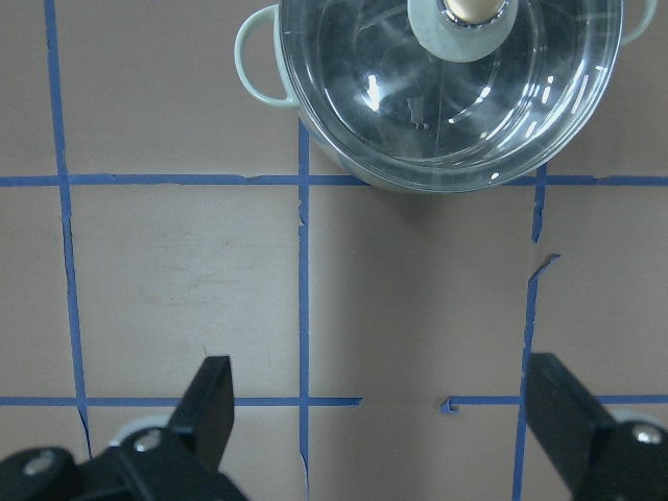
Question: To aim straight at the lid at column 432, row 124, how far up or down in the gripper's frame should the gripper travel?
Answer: Up: 9.0 cm.

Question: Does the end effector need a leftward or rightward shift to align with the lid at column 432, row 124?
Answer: Right.

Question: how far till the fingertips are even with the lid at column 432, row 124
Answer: 30.6 cm.

